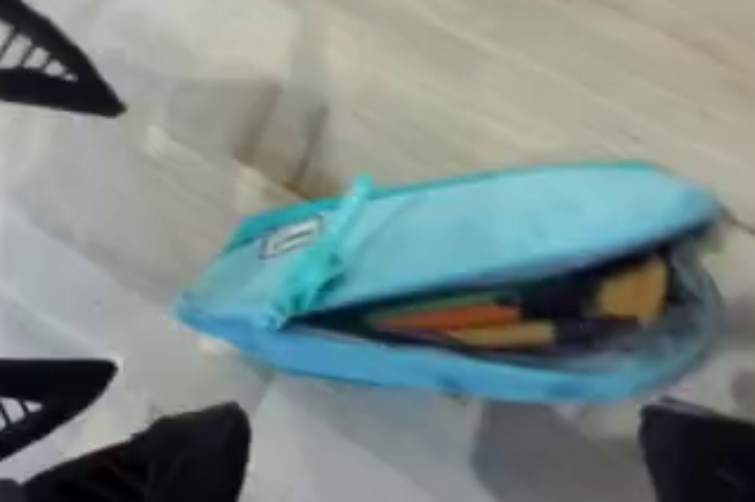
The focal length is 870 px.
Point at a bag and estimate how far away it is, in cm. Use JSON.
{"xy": [562, 245], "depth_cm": 31.9}
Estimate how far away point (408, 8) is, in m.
0.42
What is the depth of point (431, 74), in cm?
42.1
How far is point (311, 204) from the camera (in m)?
0.41
